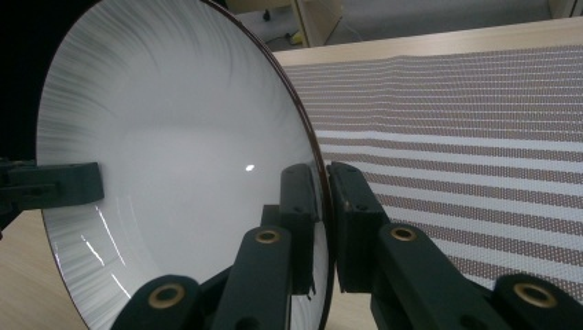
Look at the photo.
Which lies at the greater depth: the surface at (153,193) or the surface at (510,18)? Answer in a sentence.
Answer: That's the surface at (510,18).
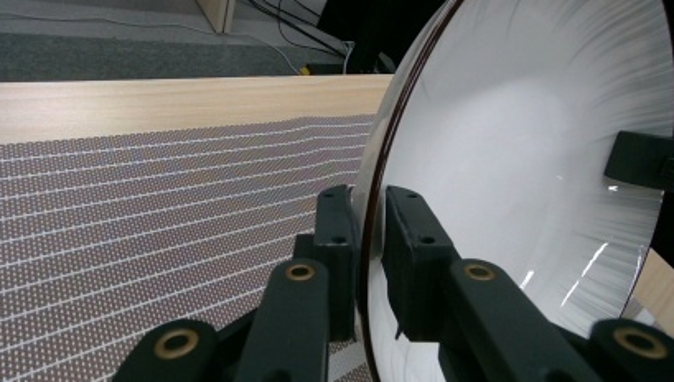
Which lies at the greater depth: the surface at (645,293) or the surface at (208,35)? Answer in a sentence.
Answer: That's the surface at (208,35).
